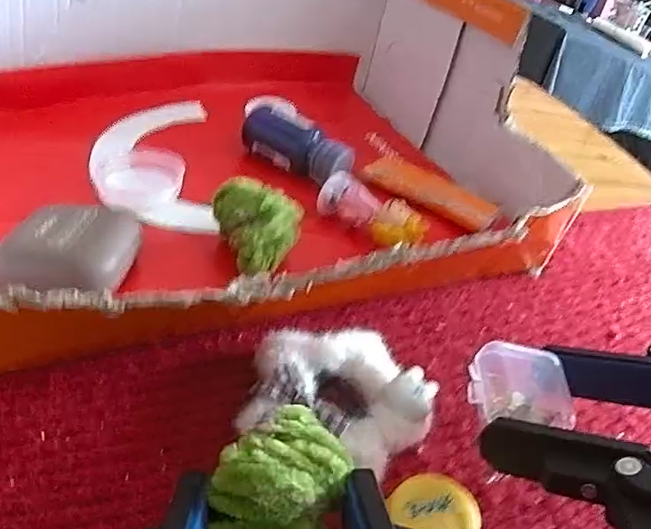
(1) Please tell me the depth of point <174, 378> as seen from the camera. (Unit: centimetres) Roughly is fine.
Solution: ~17 cm.
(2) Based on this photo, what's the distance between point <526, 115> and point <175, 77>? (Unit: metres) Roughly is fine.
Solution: ~0.33 m.
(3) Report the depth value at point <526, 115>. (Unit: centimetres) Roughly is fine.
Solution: ~49 cm.
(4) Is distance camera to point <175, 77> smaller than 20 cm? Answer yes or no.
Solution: No.
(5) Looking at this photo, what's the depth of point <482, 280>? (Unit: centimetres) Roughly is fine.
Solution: ~26 cm.
